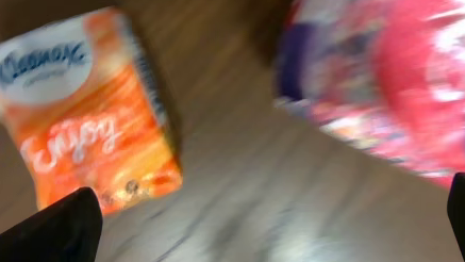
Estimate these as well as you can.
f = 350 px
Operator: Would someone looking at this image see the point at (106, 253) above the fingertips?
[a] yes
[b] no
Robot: b
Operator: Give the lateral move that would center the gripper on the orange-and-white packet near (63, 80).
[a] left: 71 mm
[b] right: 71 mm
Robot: a
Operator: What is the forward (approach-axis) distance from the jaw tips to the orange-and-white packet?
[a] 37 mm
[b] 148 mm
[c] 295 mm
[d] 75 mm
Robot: a
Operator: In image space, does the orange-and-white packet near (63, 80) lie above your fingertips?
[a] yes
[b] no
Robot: a
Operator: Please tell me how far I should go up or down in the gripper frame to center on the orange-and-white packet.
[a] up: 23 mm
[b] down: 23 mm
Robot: a
